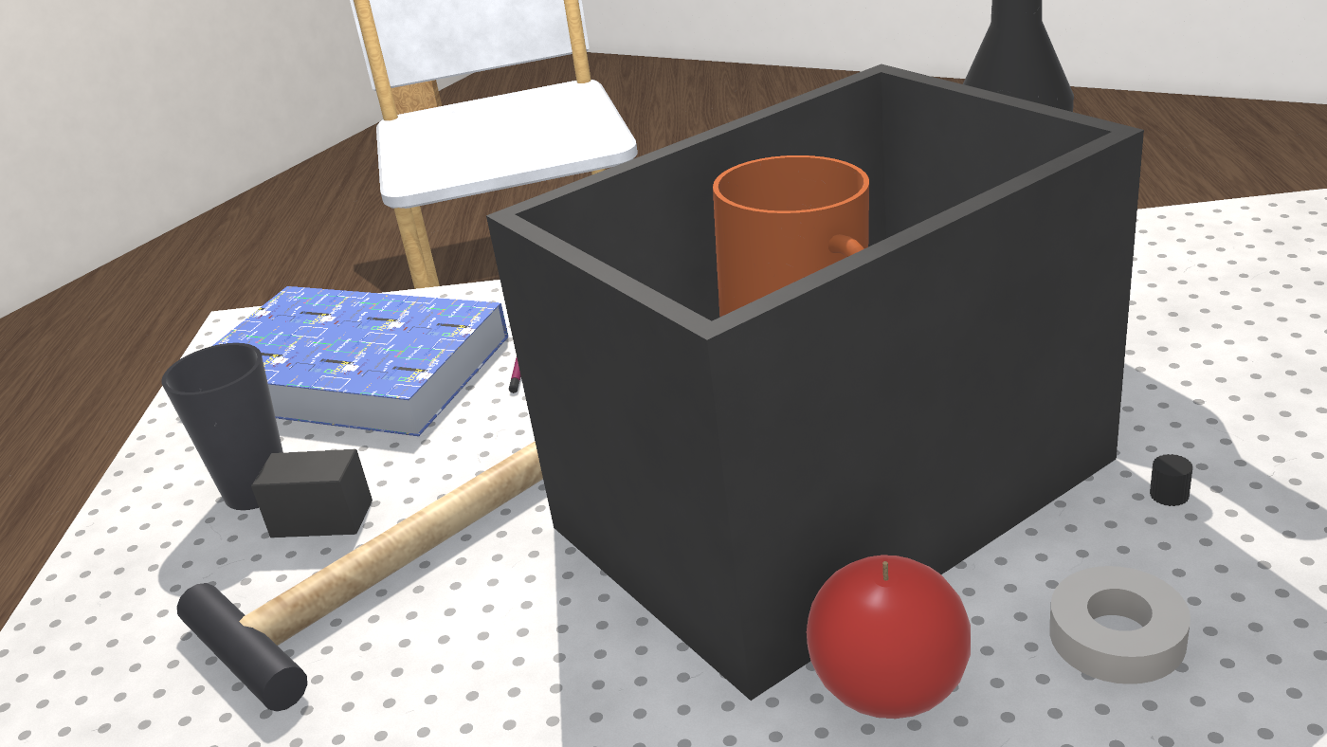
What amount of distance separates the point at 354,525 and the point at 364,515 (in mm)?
18

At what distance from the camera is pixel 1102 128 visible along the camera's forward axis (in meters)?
0.673

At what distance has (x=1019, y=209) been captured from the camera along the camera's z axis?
62.5 centimetres

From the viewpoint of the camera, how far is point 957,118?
0.757m

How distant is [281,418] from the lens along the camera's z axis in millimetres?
947

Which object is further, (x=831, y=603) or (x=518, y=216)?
(x=518, y=216)

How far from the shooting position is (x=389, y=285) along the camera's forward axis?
279.4cm

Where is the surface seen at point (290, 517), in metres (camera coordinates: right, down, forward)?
(-0.245, 0.094, 0.806)

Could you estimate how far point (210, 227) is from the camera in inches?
127.24

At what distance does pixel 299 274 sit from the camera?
9.541 feet

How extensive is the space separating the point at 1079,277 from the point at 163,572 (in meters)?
0.598

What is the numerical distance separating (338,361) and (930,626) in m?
0.538

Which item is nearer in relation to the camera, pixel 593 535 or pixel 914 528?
pixel 914 528

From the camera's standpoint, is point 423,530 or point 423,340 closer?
point 423,530

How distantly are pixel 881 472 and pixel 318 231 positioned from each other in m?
2.698

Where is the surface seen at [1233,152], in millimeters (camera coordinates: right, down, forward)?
(1321, -513, 2845)

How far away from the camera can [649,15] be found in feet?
12.949
